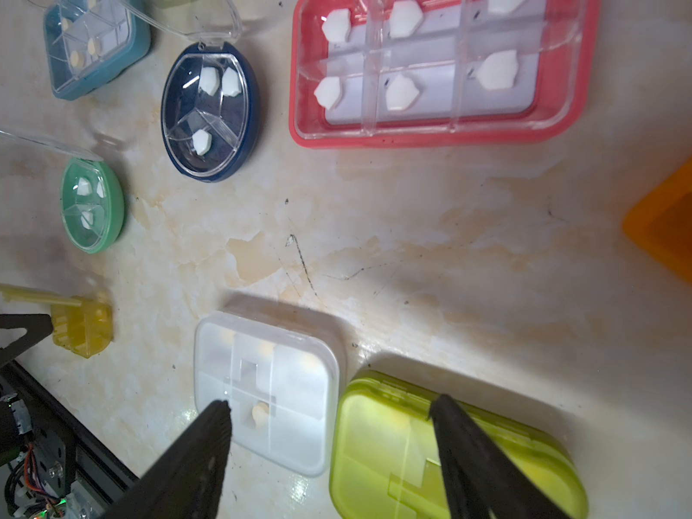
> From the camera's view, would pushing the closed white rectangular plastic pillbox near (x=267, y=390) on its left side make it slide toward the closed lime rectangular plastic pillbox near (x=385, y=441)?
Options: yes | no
yes
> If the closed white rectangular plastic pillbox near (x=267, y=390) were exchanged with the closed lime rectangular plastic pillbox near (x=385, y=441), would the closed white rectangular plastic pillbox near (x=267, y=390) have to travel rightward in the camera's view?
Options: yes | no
yes
